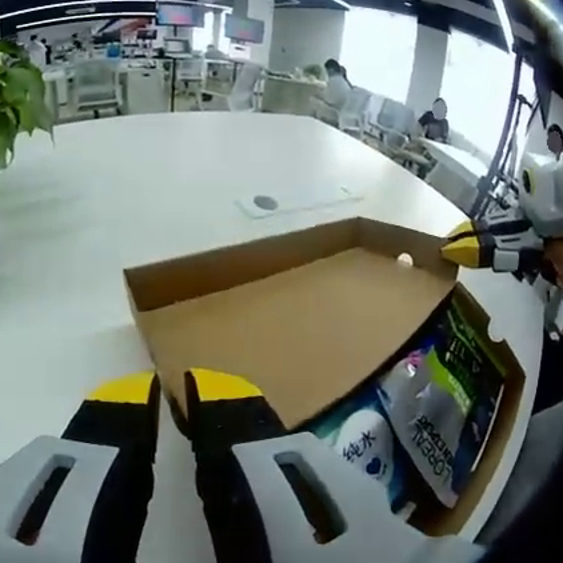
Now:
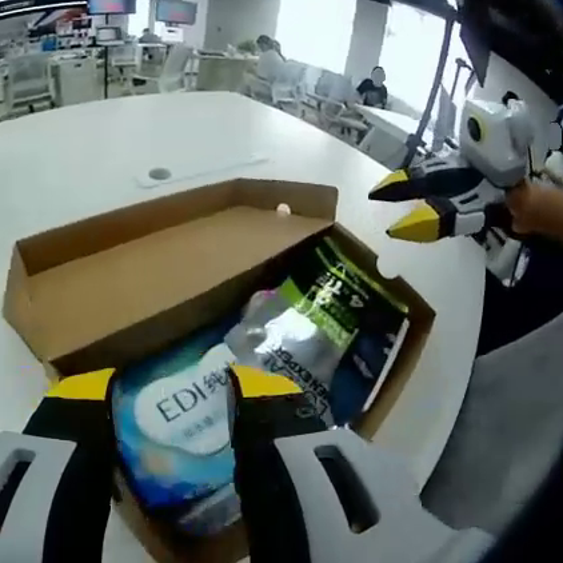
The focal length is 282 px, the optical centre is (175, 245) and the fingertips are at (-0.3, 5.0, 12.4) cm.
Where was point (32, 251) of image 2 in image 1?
[147, 283]
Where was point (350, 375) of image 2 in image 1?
[467, 440]
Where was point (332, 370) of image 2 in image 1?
[458, 437]
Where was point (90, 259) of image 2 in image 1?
[212, 301]
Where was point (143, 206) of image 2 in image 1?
[271, 241]
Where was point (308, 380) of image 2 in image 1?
[442, 447]
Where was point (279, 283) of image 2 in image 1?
[424, 352]
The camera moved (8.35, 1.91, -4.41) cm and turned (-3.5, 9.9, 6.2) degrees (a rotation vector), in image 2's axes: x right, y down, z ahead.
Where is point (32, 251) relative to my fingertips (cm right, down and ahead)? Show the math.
Same point in image 1: (147, 283)
Lens distortion: too large to triangulate
Estimated depth ≈ 26.2 cm
Right of the camera ≈ -14.6 cm
Down from the camera ≈ 0.6 cm
Offset = (right, down, depth) - fingertips = (-14.6, 0.6, 26.2) - (-0.3, 5.0, 12.4) = (-14.3, -4.4, 13.8) cm
Would closing now pinch that exact spot? no
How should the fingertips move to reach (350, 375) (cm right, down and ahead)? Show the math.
Same point in image 1: (467, 440)
Lens distortion: too large to triangulate
Estimated depth ≈ 16.2 cm
Right of the camera ≈ 12.9 cm
Down from the camera ≈ 9.6 cm
Offset = (right, down, depth) - fingertips = (12.9, 9.6, 16.2) - (-0.3, 5.0, 12.4) = (13.2, 4.6, 3.8) cm
Would closing now pinch that exact spot? no
